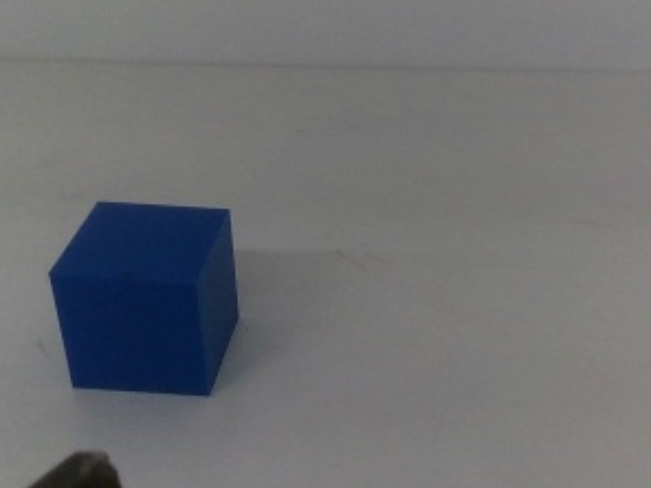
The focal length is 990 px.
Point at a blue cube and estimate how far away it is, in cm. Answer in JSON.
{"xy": [146, 267], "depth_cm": 34.0}
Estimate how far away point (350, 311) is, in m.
0.408
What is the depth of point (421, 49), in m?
0.632
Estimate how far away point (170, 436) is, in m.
0.344
